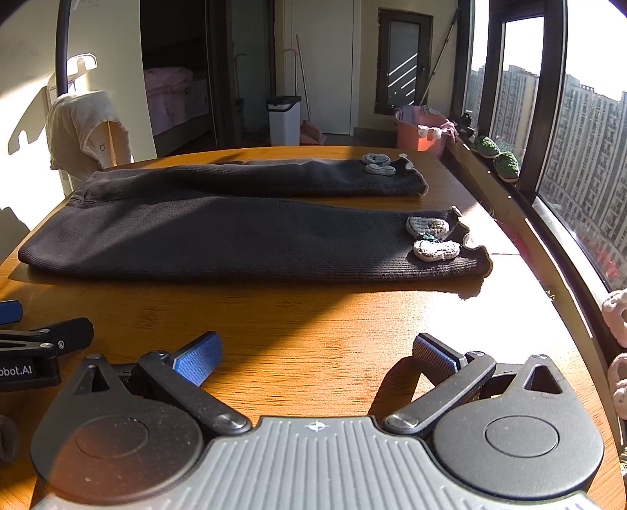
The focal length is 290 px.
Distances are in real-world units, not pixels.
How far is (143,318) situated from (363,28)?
2.641m

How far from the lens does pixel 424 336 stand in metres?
0.126

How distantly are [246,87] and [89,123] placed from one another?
6.670 feet

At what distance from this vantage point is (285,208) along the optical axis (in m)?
0.256

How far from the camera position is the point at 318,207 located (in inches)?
10.16

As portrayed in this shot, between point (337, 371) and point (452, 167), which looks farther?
point (452, 167)

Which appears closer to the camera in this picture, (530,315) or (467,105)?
(530,315)

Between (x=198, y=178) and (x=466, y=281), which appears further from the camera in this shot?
(x=198, y=178)

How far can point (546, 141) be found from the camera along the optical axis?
88.3 cm

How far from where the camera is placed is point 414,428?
0.183 ft

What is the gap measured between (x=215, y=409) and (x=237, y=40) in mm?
2473

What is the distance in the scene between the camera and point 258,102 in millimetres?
2154

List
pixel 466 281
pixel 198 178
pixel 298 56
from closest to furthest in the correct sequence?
1. pixel 466 281
2. pixel 198 178
3. pixel 298 56

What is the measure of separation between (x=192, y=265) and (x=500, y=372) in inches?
7.89

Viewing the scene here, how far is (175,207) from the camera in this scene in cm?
26.9

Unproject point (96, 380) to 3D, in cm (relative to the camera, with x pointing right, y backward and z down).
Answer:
(-6.9, -6.7, 3.5)

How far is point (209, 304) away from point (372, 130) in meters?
2.605

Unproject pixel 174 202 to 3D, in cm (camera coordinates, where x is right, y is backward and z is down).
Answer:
(-14.9, -27.4, -6.7)

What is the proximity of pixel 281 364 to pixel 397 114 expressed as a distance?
87.67 inches

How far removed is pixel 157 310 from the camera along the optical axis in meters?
0.178

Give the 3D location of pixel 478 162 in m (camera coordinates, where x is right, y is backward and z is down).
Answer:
(0.950, -1.464, -0.619)

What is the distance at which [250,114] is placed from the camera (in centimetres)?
212.6

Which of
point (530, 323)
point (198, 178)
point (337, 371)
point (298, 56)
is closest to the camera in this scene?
point (337, 371)
